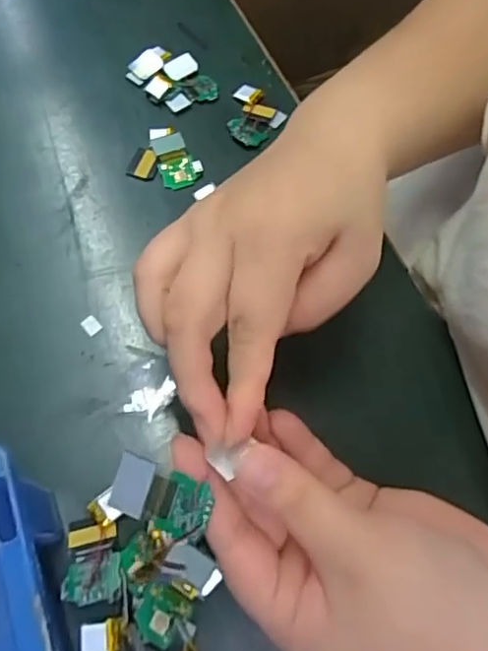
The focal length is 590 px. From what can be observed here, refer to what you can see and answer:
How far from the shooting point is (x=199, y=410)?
231mm

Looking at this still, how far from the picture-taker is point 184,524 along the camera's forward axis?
242 mm

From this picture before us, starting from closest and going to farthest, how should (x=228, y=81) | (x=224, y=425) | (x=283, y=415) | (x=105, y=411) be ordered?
(x=224, y=425) < (x=283, y=415) < (x=105, y=411) < (x=228, y=81)

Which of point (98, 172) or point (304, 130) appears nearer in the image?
point (304, 130)

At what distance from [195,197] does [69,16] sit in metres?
0.180

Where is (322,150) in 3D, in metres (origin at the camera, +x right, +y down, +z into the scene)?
(0.035, -0.080, 0.261)

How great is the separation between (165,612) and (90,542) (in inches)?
1.70

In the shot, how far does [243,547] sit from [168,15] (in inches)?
13.94

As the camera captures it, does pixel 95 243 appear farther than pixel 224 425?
Yes

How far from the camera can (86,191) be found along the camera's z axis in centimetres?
35.4

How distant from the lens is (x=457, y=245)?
314 mm

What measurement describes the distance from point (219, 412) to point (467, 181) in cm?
27.0

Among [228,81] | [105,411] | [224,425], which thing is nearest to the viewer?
[224,425]

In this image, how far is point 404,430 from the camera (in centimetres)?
33.2

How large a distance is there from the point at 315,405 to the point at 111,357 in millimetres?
112

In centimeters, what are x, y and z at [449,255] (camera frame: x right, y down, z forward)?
(10.6, -3.9, 32.3)

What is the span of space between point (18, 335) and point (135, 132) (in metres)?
0.150

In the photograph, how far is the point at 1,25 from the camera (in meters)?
0.393

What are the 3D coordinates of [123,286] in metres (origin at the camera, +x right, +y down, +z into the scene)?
(-0.070, -0.024, 0.336)

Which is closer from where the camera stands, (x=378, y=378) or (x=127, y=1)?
(x=378, y=378)

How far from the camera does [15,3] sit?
398 mm

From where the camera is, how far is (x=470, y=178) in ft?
1.332

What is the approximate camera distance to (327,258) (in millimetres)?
237
